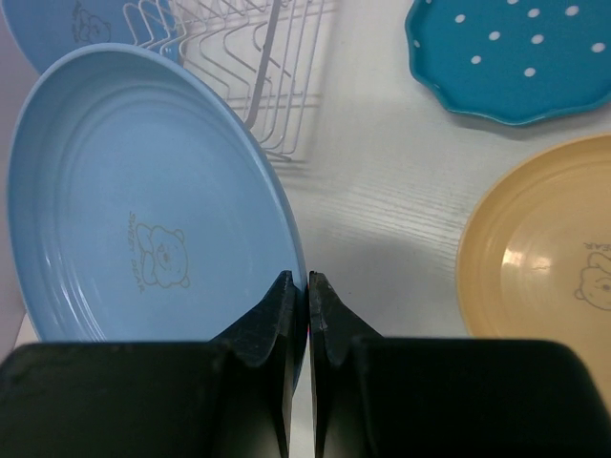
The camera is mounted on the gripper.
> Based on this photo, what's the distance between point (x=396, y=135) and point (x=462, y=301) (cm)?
Close to 16.0 centimeters.
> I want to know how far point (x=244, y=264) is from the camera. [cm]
The camera is 16.8 centimeters from point (x=244, y=264).
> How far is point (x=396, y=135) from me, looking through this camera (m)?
Roughly 0.348 meters.
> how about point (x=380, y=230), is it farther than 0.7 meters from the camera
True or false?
false
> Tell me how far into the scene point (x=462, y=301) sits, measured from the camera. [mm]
277 millimeters, roughly.
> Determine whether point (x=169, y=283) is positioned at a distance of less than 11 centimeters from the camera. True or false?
false
